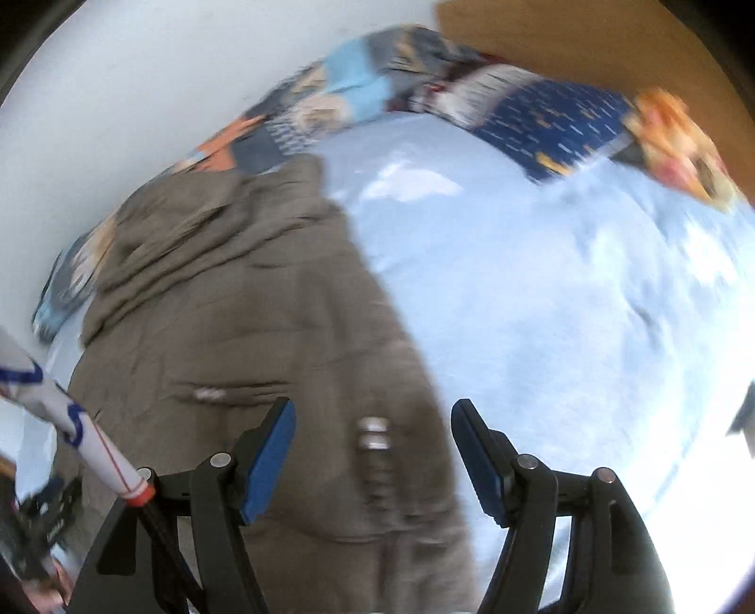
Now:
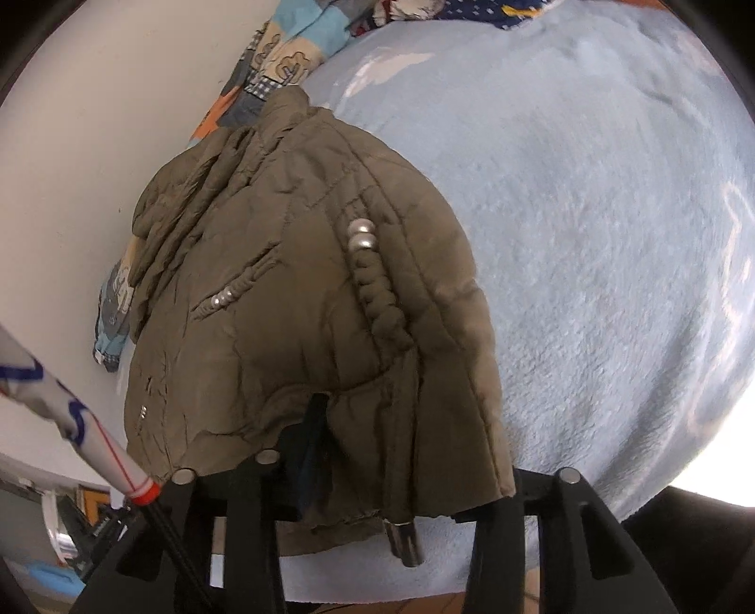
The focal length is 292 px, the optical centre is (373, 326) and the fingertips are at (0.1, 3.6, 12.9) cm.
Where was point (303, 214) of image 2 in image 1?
[313, 367]
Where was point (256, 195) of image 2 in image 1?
[260, 299]
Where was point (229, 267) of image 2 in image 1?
[220, 366]
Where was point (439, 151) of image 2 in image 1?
[442, 332]
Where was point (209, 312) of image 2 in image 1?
[189, 399]
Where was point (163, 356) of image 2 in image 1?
[122, 400]
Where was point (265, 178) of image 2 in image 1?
[273, 286]
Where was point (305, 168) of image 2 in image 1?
[320, 312]
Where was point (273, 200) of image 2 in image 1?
[281, 325]
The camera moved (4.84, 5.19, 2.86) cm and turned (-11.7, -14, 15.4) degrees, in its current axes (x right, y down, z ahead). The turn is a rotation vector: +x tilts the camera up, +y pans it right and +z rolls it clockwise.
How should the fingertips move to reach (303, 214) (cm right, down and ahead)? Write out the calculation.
In image 1: (313, 367)
Lens distortion: too large to triangulate
Depth by eye: about 14.1 cm
Right of the camera: about -3.7 cm
Down from the camera: about -5.8 cm
From the fingertips = (right, down, depth) - fingertips = (-3.7, -5.8, 14.1) - (0.1, 3.6, 12.9) = (-3.8, -9.4, 1.2) cm
If I closed now, would that point be between the fingertips? no
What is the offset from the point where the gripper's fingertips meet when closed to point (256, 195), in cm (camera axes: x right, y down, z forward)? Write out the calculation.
In image 1: (260, 299)
Lens distortion: too large to triangulate
Depth by eye: about 19.9 cm
Right of the camera: about -9.2 cm
Down from the camera: about -10.3 cm
From the fingertips = (right, down, depth) - fingertips = (-9.2, -10.3, 19.9) - (0.1, 3.6, 12.9) = (-9.3, -13.9, 7.0) cm
If I closed now, would that point be between the fingertips? no
